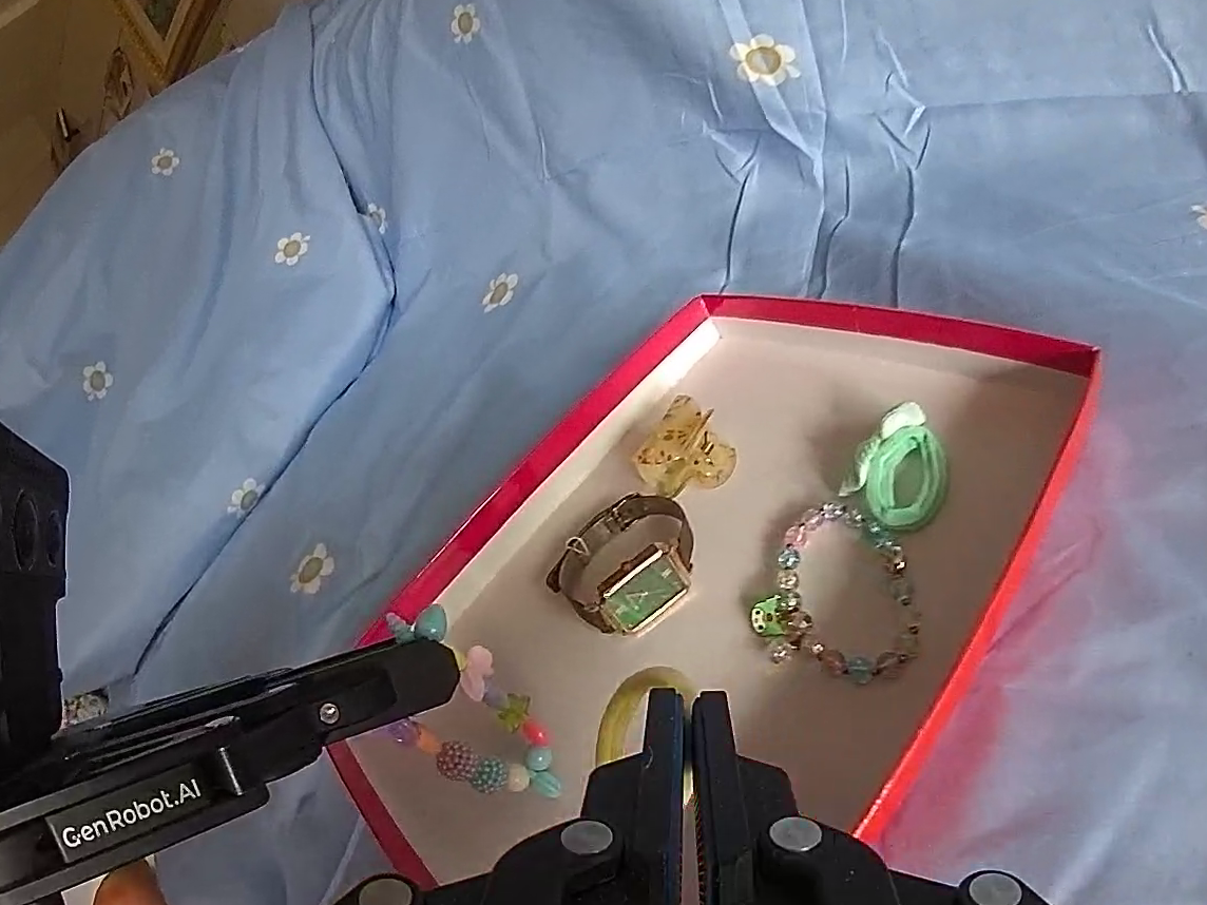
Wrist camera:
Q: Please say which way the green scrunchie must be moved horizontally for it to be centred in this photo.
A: left
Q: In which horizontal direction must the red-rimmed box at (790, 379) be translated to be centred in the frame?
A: left
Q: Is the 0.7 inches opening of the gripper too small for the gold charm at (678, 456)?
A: Yep.
